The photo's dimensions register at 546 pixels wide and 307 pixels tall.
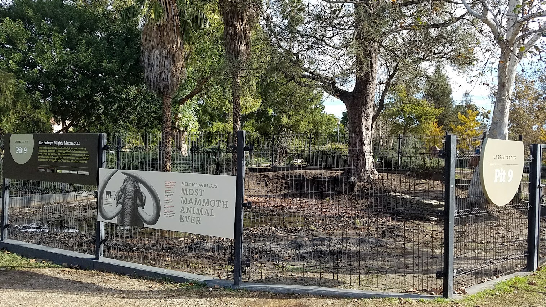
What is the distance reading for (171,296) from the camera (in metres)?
4.74

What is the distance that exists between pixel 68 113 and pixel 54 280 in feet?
53.3

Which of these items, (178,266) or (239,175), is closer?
(239,175)

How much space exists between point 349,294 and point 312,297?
0.48 metres

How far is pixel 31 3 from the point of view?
16734mm

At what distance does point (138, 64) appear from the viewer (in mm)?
18297

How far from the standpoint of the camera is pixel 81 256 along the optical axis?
20.0 ft

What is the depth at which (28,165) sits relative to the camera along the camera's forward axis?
688 cm

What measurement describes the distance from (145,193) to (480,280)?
5.15m

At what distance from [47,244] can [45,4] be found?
1483 cm

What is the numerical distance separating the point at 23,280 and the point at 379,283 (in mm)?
5240

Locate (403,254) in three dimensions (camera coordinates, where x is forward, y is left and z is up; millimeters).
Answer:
(6824, -2462, -1915)

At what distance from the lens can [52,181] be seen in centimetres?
650

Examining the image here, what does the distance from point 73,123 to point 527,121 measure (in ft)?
96.4

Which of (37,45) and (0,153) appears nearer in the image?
(0,153)

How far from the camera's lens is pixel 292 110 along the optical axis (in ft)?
108

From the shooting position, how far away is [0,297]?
4738mm

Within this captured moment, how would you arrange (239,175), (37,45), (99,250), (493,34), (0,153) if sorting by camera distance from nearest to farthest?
(239,175)
(99,250)
(0,153)
(493,34)
(37,45)

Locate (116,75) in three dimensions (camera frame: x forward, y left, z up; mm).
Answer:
(17500, 7549, 3797)

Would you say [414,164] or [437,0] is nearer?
[414,164]

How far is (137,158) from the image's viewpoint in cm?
582

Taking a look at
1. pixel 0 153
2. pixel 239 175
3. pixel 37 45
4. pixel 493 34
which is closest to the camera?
pixel 239 175

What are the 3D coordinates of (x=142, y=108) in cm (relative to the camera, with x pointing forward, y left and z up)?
(1964, 707, 242)
